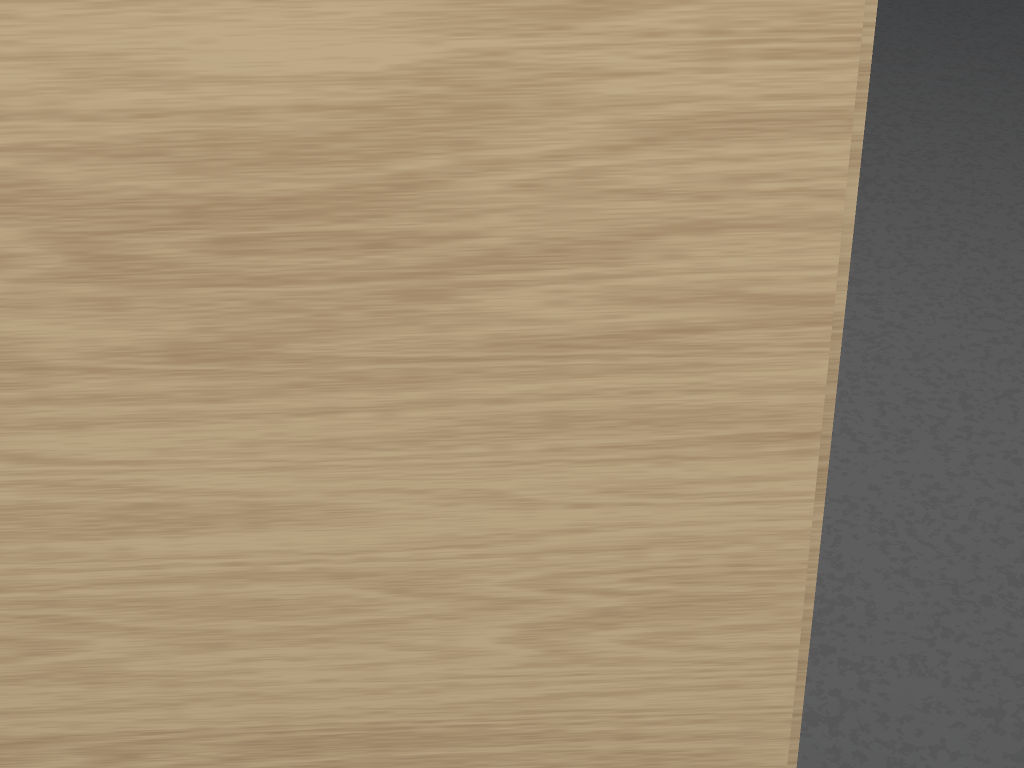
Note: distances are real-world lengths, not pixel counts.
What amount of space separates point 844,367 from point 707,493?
849 millimetres

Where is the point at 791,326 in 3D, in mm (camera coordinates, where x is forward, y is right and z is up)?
(693, 115, 24)

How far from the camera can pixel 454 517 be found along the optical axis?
2.412 ft

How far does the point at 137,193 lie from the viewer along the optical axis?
0.65 meters

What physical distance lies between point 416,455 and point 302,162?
0.14 meters

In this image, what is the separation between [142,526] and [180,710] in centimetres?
10.6

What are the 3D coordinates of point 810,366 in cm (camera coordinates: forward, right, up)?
(70.4, 12.5, 0.7)

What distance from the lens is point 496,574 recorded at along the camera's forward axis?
75.2cm

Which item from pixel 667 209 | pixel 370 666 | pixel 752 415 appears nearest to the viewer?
pixel 667 209

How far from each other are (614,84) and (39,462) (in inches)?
11.39

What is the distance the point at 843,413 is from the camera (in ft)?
4.87

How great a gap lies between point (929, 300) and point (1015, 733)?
0.62 meters

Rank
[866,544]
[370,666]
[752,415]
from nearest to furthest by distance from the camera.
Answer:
1. [752,415]
2. [370,666]
3. [866,544]

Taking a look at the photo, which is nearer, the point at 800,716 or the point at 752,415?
the point at 752,415

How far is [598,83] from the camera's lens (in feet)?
2.08

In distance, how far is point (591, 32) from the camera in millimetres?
624

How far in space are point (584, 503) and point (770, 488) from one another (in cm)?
8.1

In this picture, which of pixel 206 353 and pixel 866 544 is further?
pixel 866 544

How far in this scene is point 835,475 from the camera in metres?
1.40

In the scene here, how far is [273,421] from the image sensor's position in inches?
27.78

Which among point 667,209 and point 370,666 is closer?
point 667,209

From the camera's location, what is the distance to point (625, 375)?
702mm

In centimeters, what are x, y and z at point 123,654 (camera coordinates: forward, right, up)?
(76.6, -17.7, -12.3)
